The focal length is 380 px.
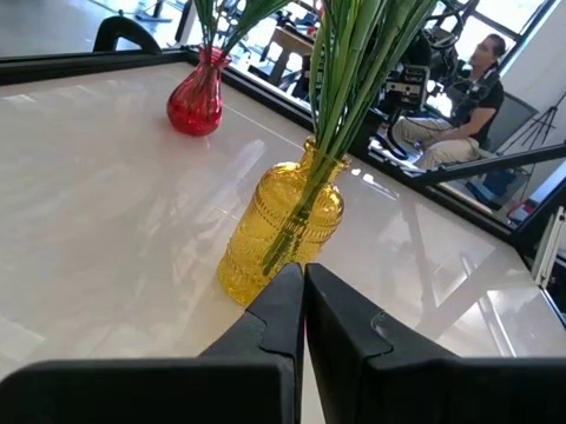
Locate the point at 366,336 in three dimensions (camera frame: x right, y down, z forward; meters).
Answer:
(0.014, 0.021, 0.065)

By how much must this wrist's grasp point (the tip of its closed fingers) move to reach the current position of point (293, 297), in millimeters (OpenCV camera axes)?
(-4, -2, -28)

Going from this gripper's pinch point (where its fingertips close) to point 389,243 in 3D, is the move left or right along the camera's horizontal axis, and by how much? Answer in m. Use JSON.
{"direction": "right", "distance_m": 0.132}

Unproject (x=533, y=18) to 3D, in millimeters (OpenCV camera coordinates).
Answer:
(2654, -2060, 4142)

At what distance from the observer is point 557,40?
422.1 centimetres

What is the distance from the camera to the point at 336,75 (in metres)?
0.207

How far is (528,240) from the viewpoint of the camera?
0.731 metres

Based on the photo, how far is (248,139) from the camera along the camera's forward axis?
22.02 inches

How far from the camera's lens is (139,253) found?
0.284 meters

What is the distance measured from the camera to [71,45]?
9.202 ft

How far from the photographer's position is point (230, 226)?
14.36 inches

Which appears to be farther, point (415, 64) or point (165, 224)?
point (415, 64)

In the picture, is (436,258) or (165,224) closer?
(165,224)

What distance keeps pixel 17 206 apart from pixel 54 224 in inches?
1.13

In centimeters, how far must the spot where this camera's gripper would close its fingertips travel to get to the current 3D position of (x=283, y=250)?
14.9

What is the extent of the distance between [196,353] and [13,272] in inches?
4.78

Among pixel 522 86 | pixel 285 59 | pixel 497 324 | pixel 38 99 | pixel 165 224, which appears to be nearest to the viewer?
pixel 165 224

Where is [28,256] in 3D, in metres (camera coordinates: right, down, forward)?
(-0.163, 0.028, 0.236)

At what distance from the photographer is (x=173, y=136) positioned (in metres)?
0.460

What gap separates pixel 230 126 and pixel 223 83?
20.4cm

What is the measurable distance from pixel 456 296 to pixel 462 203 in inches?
14.10

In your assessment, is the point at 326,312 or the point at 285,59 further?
the point at 285,59

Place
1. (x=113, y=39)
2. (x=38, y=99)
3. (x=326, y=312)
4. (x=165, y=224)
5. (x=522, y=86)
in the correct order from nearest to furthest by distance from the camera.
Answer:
(x=326, y=312), (x=165, y=224), (x=38, y=99), (x=113, y=39), (x=522, y=86)

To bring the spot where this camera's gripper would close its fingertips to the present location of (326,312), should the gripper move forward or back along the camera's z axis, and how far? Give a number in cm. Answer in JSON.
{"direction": "back", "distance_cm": 3.1}

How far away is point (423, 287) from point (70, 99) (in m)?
0.455

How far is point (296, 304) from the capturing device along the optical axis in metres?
0.079

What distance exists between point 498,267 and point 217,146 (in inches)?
18.87
